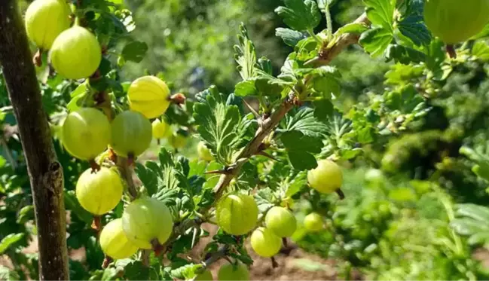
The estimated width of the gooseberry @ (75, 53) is 2 centimeters.
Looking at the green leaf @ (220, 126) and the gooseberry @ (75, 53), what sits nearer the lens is the gooseberry.
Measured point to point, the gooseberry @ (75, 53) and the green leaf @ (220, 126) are 9 centimeters apart.
